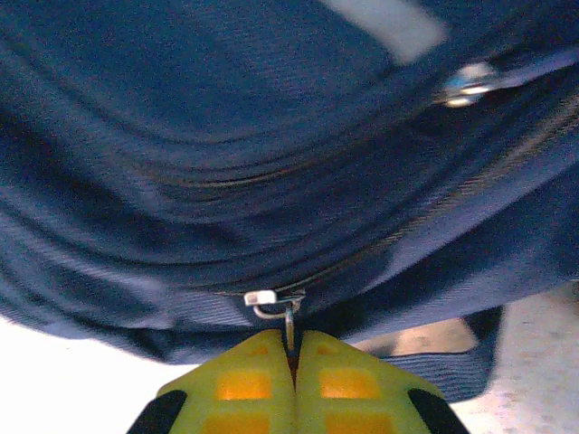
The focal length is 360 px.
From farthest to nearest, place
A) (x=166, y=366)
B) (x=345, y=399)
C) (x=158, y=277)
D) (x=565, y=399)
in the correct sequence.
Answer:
(x=166, y=366) > (x=565, y=399) > (x=158, y=277) > (x=345, y=399)

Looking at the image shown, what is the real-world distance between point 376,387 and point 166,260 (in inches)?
2.09

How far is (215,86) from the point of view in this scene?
0.071 m

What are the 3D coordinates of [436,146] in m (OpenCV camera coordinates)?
(0.031, -0.016, 0.076)

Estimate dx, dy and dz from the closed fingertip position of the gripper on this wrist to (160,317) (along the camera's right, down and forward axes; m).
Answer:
(-0.036, -0.008, 0.002)

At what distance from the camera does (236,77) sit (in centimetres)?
7.1

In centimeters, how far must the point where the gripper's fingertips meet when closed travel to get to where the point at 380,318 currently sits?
2.6

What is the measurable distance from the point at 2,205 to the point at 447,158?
9.6 cm

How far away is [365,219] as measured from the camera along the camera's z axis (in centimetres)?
8.1

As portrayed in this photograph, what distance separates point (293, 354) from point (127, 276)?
0.141ft

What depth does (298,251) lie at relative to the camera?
0.084 meters

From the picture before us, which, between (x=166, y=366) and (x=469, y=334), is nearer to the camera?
(x=469, y=334)

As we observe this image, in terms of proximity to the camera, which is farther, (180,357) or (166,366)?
(166,366)

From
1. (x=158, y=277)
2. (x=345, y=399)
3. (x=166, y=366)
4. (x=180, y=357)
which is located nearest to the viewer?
(x=345, y=399)

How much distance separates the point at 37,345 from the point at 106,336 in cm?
11.7

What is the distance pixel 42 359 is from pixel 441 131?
216 millimetres

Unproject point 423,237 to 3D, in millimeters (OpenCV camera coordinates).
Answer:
(32, 4, 84)

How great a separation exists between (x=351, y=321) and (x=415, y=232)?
3.5cm

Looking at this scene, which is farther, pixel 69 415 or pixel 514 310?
pixel 69 415

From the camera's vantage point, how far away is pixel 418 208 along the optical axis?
0.081 meters

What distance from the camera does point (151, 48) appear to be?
7.0 centimetres

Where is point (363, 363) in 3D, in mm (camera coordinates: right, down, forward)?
(15, 29, 72)

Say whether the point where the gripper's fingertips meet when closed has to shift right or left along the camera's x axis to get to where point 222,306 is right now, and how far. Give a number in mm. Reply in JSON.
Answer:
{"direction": "left", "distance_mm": 19}

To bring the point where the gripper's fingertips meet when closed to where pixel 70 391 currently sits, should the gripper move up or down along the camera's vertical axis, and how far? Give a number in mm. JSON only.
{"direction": "down", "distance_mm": 52}

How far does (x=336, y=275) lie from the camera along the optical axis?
88mm

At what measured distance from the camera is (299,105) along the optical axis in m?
0.070

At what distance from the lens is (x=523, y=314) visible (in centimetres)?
14.9
